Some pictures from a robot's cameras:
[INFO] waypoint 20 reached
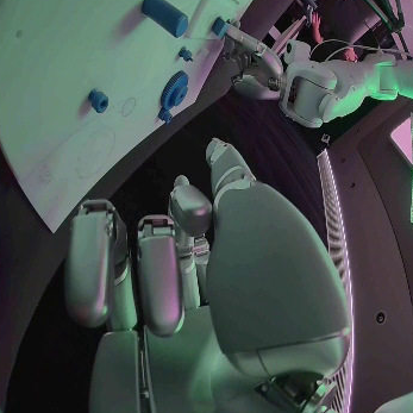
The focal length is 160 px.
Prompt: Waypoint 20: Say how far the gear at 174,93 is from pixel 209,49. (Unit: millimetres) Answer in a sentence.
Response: A string stretched from the gear at 174,93 to pixel 209,49 would measure 109 millimetres.

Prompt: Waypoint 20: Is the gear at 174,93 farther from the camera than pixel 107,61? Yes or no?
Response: Yes

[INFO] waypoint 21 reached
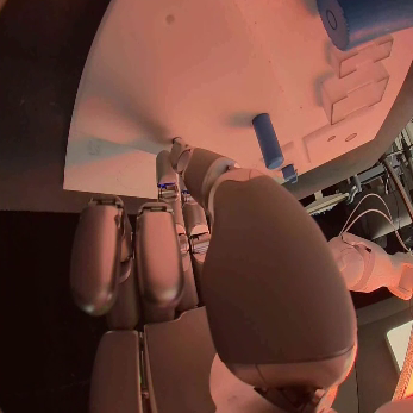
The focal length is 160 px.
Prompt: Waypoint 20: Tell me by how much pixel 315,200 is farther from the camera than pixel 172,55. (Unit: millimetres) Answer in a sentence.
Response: The difference in camera distance, pixel 315,200 minus pixel 172,55, is 1810 millimetres.

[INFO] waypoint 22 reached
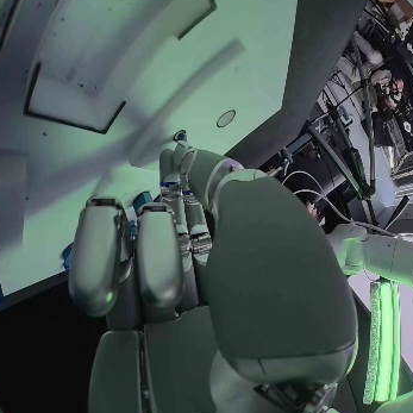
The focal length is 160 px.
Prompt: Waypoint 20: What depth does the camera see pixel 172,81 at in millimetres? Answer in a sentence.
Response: Judging by eye, pixel 172,81 is 222 millimetres from the camera.

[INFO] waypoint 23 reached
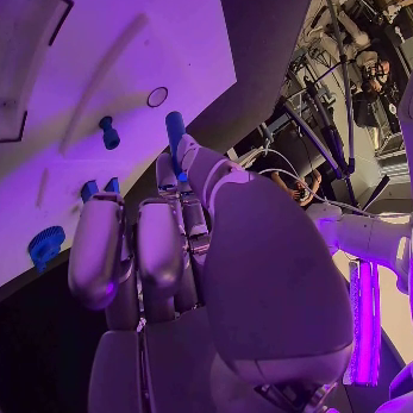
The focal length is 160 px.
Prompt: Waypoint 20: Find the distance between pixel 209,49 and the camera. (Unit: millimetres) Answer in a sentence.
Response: Judging by eye, pixel 209,49 is 253 millimetres from the camera.

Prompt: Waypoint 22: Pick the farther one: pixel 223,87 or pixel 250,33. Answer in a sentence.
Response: In terms of distance to the camera, between pixel 223,87 and pixel 250,33 the larger belongs to pixel 223,87.

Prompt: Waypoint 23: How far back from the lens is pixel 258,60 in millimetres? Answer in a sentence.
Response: The depth at pixel 258,60 is 191 millimetres.

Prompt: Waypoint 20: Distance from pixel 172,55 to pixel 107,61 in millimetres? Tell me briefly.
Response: Straight-line distance, pixel 107,61 to pixel 172,55: 107 millimetres.

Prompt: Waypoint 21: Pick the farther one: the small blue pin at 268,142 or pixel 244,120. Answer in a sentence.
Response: Of the small blue pin at 268,142 and pixel 244,120, the one with the larger depth is pixel 244,120.

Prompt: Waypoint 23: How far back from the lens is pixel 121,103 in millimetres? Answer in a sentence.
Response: The z-distance from the camera to pixel 121,103 is 113 millimetres.

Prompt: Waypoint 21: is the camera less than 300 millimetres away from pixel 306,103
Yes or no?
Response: Yes

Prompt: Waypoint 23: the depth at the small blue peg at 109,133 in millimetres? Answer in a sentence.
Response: In camera coordinates, the small blue peg at 109,133 has a depth of 112 millimetres.

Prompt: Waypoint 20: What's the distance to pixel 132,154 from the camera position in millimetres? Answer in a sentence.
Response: Looking through the camera, pixel 132,154 is about 297 millimetres away.

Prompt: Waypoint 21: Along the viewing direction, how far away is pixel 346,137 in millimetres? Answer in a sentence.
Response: The z-distance from the camera to pixel 346,137 is 182 millimetres.

